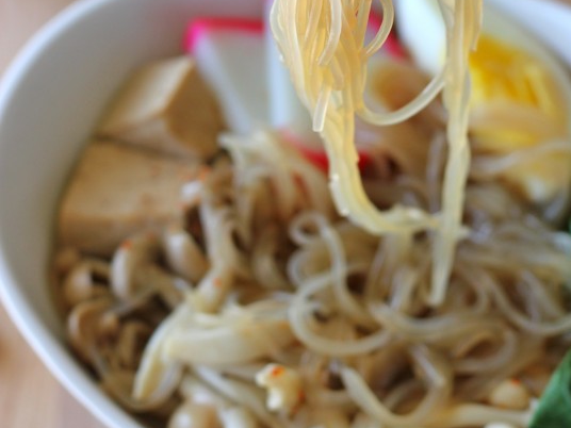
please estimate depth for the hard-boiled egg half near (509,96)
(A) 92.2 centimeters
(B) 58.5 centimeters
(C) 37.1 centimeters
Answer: (C)
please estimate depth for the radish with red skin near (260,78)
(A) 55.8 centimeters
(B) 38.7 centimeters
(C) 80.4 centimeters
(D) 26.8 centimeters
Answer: (B)
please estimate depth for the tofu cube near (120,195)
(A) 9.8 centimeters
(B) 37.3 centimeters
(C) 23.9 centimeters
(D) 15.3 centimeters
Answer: (B)
